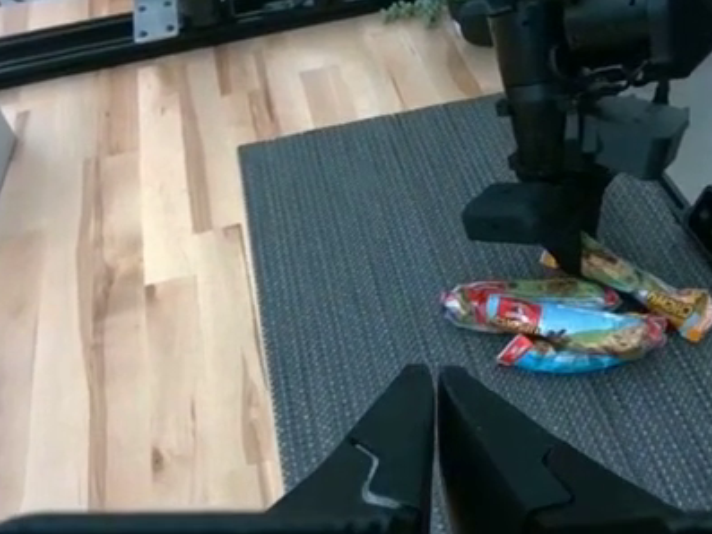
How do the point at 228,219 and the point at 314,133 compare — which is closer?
the point at 228,219

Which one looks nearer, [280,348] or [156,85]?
[280,348]

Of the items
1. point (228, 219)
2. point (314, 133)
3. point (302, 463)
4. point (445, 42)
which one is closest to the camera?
point (302, 463)

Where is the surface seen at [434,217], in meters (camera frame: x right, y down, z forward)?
(0.069, -0.043, 0.508)

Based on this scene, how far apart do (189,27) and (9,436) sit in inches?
18.59

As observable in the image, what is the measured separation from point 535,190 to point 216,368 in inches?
10.45

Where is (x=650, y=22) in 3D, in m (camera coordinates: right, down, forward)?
(0.155, -0.128, 0.301)

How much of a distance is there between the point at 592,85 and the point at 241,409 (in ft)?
1.053

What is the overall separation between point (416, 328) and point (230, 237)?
187mm

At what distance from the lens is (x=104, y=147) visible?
60.1 cm

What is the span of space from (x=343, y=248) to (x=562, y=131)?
20.1 centimetres

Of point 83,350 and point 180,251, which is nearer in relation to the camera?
point 83,350

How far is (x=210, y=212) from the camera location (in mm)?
535

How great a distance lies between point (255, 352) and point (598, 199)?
284mm

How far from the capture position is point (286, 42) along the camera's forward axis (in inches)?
26.73

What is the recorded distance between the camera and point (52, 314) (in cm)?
48.5

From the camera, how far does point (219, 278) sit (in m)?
0.490

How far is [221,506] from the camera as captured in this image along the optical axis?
1.250 feet

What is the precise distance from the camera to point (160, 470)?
399mm

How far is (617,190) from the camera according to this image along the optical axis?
505 millimetres

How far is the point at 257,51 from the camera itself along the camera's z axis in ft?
2.211

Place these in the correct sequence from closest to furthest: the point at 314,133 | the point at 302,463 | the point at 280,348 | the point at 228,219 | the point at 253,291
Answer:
the point at 302,463 < the point at 280,348 < the point at 253,291 < the point at 228,219 < the point at 314,133

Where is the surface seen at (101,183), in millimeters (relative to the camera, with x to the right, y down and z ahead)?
(-244, -80, 570)
